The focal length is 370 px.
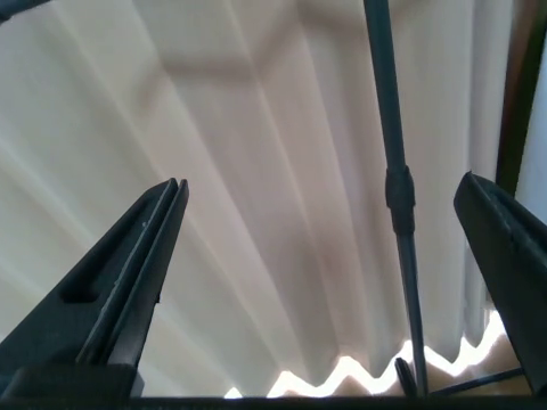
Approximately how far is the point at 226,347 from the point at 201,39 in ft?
2.46

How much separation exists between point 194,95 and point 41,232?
1.162ft

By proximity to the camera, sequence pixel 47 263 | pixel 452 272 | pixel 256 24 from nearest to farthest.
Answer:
pixel 256 24 → pixel 47 263 → pixel 452 272

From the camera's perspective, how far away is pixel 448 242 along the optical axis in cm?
80.6

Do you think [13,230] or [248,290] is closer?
[13,230]

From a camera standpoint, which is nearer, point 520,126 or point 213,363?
point 520,126

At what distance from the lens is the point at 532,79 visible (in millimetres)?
560

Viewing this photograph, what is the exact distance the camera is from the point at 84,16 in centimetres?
45.0

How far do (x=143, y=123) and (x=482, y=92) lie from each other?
0.54 metres

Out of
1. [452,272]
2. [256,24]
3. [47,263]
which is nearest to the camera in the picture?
[256,24]

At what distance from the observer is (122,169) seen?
0.60m

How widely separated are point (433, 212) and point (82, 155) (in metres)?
0.65

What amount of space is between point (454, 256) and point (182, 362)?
28.38 inches

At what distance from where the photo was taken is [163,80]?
518mm

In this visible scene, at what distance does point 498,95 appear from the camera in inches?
22.59

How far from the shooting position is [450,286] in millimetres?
909

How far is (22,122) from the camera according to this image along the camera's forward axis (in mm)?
519

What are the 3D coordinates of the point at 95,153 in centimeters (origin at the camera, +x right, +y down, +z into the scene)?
(-27.0, -7.8, 57.1)

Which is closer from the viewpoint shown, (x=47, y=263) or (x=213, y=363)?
(x=47, y=263)

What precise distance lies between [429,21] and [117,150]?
49.4cm

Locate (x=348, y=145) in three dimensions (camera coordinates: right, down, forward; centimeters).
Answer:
(12.5, -10.0, 61.8)

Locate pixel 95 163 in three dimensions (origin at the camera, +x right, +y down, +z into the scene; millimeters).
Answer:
(-275, -64, 581)

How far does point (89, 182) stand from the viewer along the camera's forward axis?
59.8cm
